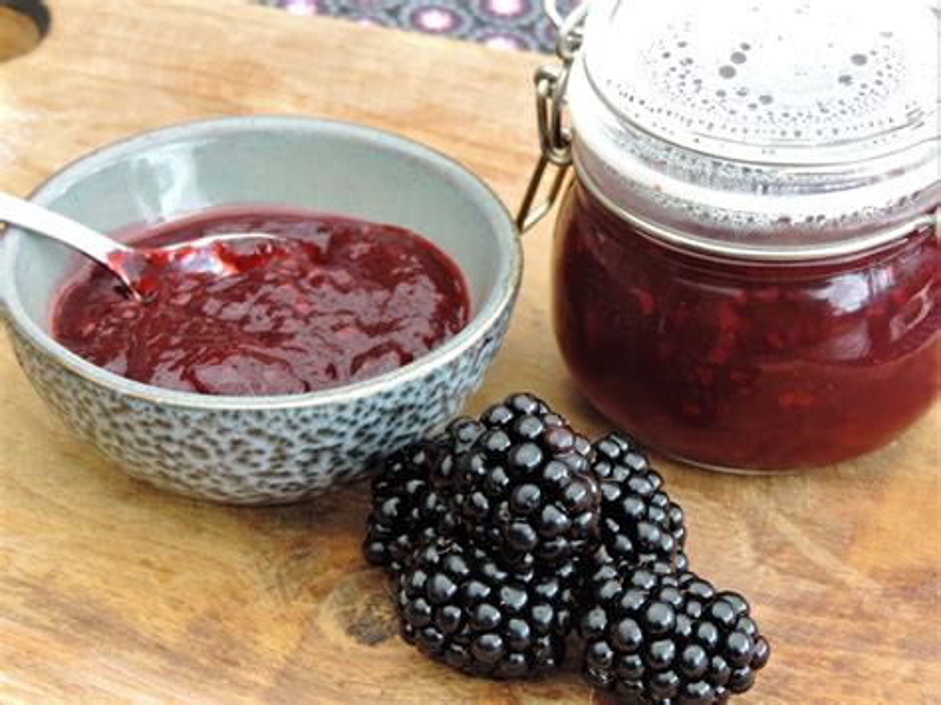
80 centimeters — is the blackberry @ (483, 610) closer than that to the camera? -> yes
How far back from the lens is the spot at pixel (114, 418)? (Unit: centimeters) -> 42.5 centimeters
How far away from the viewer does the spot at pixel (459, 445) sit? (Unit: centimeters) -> 41.6 centimeters
